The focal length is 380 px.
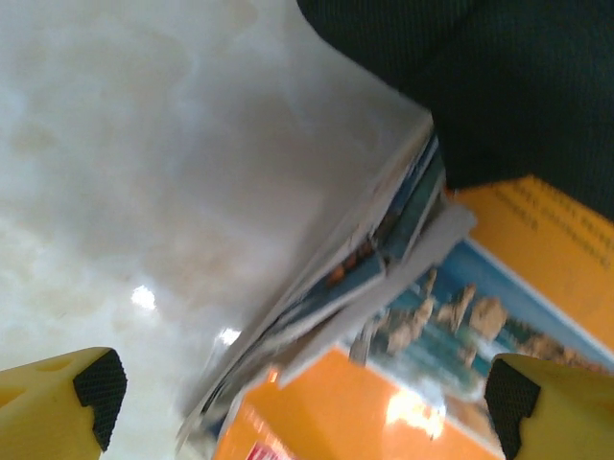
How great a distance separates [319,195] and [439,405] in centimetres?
8.7

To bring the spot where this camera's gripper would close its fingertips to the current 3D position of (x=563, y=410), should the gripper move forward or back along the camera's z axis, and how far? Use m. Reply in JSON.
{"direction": "back", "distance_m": 0.026}

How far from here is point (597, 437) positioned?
60 mm

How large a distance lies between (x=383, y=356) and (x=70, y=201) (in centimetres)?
11.8

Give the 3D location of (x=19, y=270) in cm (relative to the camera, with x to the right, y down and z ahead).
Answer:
(-9.8, 1.3, 13.0)

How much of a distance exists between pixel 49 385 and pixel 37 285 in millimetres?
75

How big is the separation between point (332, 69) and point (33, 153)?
10.1 centimetres

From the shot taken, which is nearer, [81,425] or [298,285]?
[81,425]

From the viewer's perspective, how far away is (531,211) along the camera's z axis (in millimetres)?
122

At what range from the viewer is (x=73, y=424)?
7.6 centimetres

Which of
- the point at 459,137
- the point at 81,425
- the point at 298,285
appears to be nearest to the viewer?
the point at 81,425

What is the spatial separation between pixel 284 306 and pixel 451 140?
2.85 inches

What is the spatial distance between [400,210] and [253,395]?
7.2cm

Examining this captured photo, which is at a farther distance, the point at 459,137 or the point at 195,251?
the point at 195,251

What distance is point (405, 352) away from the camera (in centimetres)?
13.0

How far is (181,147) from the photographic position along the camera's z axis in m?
0.124

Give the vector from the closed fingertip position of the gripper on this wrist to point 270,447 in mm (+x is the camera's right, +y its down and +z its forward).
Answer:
(-11, 34, 25)

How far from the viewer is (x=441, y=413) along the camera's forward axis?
13.6 cm

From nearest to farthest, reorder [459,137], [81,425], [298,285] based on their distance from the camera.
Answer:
[81,425], [459,137], [298,285]

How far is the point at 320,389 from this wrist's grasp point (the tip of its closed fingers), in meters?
0.034

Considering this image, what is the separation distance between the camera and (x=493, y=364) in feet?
0.299

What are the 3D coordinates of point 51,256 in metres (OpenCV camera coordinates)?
(-0.086, 0.008, 0.129)

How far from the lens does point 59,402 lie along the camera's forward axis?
0.072 meters

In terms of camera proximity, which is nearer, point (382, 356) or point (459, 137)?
point (459, 137)

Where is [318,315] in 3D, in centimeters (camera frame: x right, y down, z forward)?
(0.5, 2.6, 11.7)

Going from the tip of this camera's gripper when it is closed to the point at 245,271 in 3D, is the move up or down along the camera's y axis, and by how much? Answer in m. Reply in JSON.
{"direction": "up", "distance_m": 0.021}

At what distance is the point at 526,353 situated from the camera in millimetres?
131
